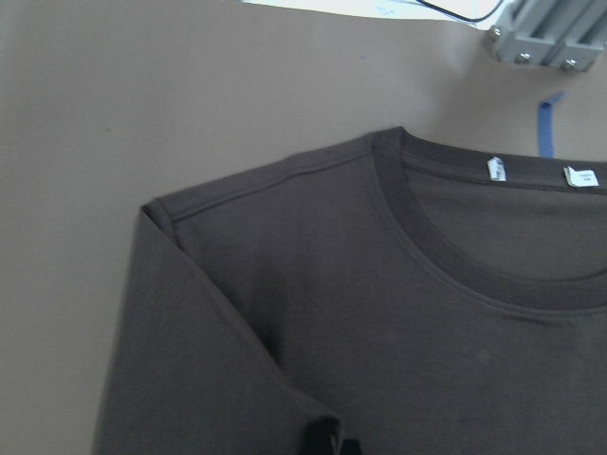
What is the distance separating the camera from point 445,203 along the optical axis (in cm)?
25.7

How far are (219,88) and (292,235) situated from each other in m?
0.10

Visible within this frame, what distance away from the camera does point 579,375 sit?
23.2cm

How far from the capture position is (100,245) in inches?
8.67

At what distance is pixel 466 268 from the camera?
246 millimetres

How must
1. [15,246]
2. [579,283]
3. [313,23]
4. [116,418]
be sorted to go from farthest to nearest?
[313,23] → [579,283] → [15,246] → [116,418]

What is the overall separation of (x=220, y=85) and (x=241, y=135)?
0.04 metres

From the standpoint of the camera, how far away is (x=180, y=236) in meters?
0.23

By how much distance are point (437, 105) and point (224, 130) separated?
130mm

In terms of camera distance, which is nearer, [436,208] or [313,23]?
[436,208]

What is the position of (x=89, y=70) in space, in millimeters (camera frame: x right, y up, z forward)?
(-123, 92, 252)

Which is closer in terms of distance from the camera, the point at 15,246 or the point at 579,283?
the point at 15,246

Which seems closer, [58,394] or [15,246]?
[58,394]

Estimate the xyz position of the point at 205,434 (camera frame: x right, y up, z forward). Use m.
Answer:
(-0.042, -0.087, 0.188)

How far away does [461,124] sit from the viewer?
268 millimetres

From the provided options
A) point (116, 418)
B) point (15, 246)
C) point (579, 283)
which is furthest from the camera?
point (579, 283)

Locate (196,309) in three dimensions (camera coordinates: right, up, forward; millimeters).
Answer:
(-52, -39, 215)

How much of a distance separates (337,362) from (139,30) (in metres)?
0.22

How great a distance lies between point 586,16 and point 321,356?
265 mm

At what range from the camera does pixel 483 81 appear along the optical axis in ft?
0.92

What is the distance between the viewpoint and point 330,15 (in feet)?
0.93

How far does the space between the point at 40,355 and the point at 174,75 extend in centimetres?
16.5

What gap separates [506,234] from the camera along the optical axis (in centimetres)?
25.5
